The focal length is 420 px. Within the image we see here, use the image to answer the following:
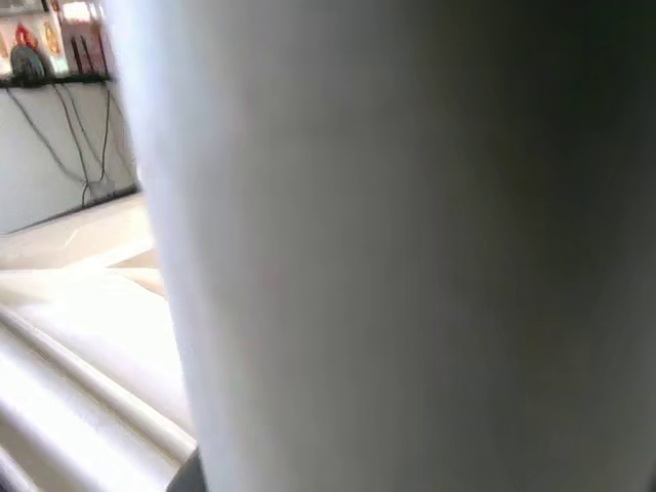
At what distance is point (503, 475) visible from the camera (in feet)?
0.30

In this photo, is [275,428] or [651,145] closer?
[651,145]

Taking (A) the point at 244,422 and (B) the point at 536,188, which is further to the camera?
(A) the point at 244,422

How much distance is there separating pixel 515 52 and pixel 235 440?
0.342 ft

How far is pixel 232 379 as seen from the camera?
0.10m

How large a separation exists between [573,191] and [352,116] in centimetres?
4.0

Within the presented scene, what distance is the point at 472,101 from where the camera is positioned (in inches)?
2.59

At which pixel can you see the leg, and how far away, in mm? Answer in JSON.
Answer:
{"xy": [411, 247], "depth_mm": 74}

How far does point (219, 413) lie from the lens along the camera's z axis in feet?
0.34

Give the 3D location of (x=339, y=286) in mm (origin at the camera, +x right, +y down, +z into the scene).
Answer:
(2, 9, 79)

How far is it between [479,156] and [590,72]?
21 millimetres

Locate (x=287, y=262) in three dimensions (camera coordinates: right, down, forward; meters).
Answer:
(-0.008, 0.004, 0.082)

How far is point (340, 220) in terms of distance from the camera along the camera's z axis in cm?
7.6

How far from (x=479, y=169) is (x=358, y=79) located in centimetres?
2.5

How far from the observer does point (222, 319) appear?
93mm

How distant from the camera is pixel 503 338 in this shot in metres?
0.08

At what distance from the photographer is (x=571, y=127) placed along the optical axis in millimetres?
67
